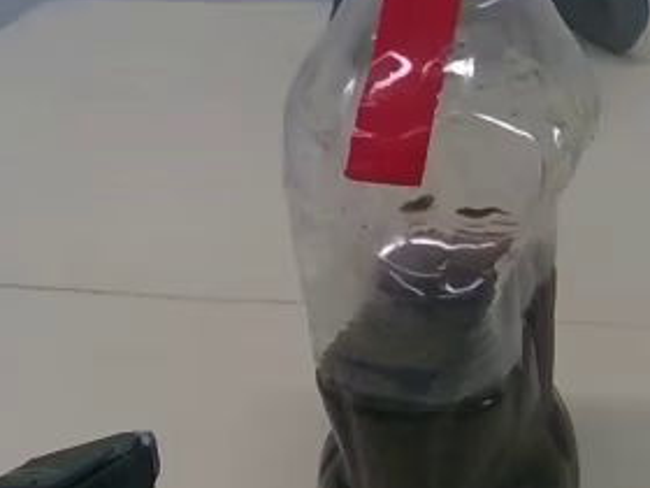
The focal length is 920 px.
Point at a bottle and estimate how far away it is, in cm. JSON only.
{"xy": [444, 108], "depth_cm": 14.8}
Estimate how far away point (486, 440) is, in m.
0.175
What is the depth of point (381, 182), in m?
0.151
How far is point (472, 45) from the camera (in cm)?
14.6
